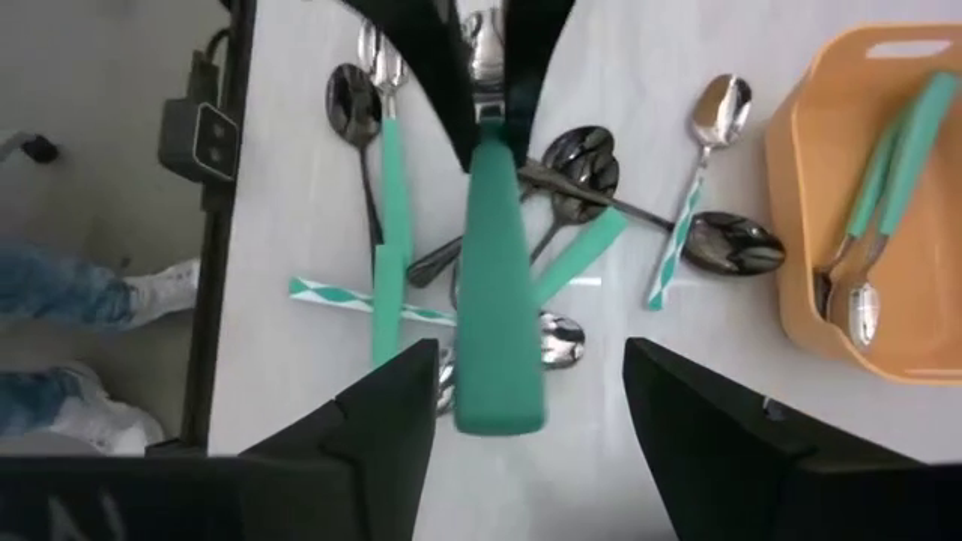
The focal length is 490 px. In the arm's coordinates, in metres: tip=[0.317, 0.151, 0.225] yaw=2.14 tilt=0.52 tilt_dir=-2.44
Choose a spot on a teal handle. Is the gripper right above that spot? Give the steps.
Teal handle: at (499, 377)
Where the gripper would land: (529, 356)
Error right in the picture ≈ -0.006 m
Error up in the picture ≈ -0.003 m
Picture right, in the arm's axes = (cos(yaw), sin(yaw)) = (cos(2.14), sin(2.14)) = (-0.539, 0.842)
Picture up, in the arm's axes = (-sin(yaw), cos(yaw)) = (-0.842, -0.539)
Move = error right × picture right + error up × picture up = -0.006 × (-0.539, 0.842) + (-0.003) × (-0.842, -0.539) = (0.006, -0.003) m
New position = tip + move = (0.317, 0.151) + (0.006, -0.003) = (0.323, 0.148) m
Length of the move = √(0.006² + (-0.003)²) = 0.007 m
Lined up (within 0.02 m)? 0.007 < 0.02, so yes
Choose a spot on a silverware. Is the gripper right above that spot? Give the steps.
Silverware: at (352, 102)
Where the gripper would land: (529, 356)
Error right in the picture ≈ -0.118 m
Error up in the picture ≈ 0.173 m
Picture right, in the arm's axes = (cos(yaw), sin(yaw)) = (cos(2.14), sin(2.14)) = (-0.539, 0.842)
Picture up, in the arm's axes = (-sin(yaw), cos(yaw)) = (-0.842, -0.539)
Move = error right × picture right + error up × picture up = -0.118 × (-0.539, 0.842) + 0.173 × (-0.842, -0.539) = (-0.082, -0.193) m
New position = tip + move = (0.317, 0.151) + (-0.082, -0.193) = (0.235, -0.042) m
Length of the move = √((-0.082)² + (-0.193)²) = 0.210 m
Lined up (within 0.02 m)? 0.210 ≥ 0.02, so no
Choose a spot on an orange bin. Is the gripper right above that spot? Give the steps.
Orange bin: at (869, 69)
Where the gripper would land: (529, 356)
Error right in the picture ≈ 0.231 m
Error up in the picture ≈ 0.185 m
Picture right, in the arm's axes = (cos(yaw), sin(yaw)) = (cos(2.14), sin(2.14)) = (-0.539, 0.842)
Picture up, in the arm's axes = (-sin(yaw), cos(yaw)) = (-0.842, -0.539)
Move = error right × picture right + error up × picture up = 0.231 × (-0.539, 0.842) + 0.185 × (-0.842, -0.539) = (-0.280, 0.095) m
New position = tip + move = (0.317, 0.151) + (-0.280, 0.095) = (0.037, 0.246) m
Length of the move = √((-0.280)² + 0.095²) = 0.296 m
Lined up (within 0.02 m)? 0.296 ≥ 0.02, so no
